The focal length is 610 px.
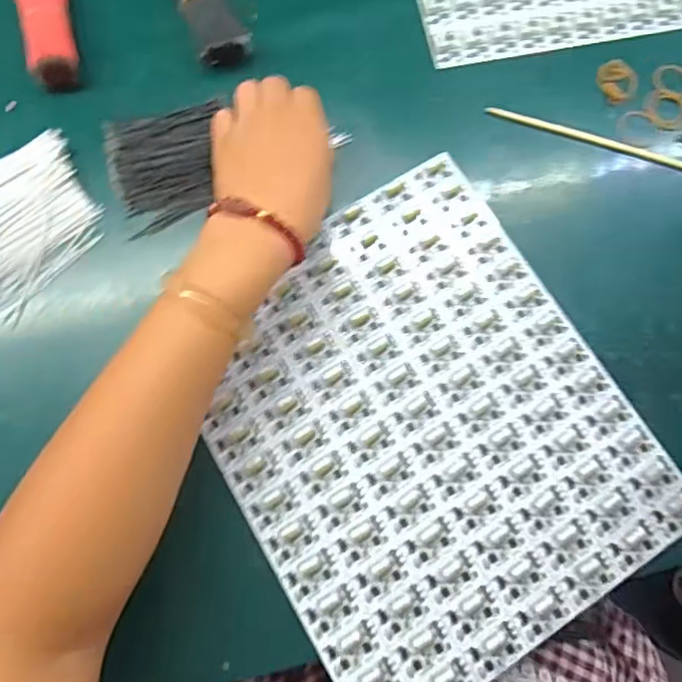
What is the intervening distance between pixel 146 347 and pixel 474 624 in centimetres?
24.8

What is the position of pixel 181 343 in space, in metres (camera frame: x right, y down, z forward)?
(-0.085, 0.000, 0.327)

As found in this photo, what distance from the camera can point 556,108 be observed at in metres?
0.437

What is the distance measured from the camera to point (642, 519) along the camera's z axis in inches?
15.40

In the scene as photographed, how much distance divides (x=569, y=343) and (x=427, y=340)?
95 mm

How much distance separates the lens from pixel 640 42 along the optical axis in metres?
0.448

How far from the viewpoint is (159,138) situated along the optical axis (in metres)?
0.425

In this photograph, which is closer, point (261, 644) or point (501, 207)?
point (261, 644)

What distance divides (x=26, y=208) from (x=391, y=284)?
258mm

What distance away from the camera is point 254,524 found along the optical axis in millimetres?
391

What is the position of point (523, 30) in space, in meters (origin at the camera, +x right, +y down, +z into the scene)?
(0.143, -0.243, 0.448)

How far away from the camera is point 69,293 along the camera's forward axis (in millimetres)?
420

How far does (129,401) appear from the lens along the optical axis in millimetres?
317

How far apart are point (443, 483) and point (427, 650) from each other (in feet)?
0.301

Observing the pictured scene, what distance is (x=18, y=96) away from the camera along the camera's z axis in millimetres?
436

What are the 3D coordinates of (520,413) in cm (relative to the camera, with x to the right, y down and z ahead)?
(11.6, 4.5, 40.2)

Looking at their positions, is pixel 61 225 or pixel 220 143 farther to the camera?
pixel 61 225

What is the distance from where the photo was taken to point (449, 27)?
1.468 feet

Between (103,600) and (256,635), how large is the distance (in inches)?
4.08

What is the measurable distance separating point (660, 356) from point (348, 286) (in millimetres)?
216
